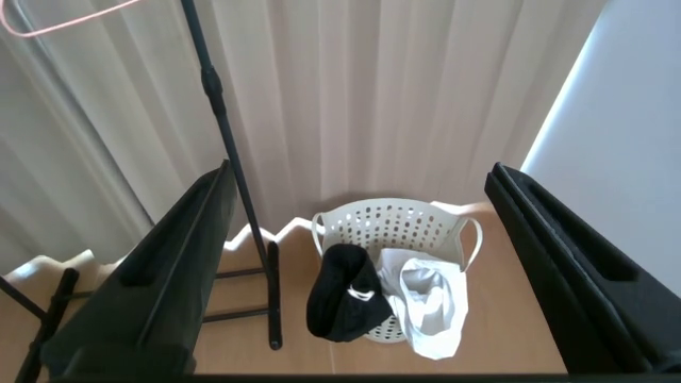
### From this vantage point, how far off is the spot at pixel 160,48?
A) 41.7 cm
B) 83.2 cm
B

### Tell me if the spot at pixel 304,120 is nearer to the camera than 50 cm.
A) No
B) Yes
A

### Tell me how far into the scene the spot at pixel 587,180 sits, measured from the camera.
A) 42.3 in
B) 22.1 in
A

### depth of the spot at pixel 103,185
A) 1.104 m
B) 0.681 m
A

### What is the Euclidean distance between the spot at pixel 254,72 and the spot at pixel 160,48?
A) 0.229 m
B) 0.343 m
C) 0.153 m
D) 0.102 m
A

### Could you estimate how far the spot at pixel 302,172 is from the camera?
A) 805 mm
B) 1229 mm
B

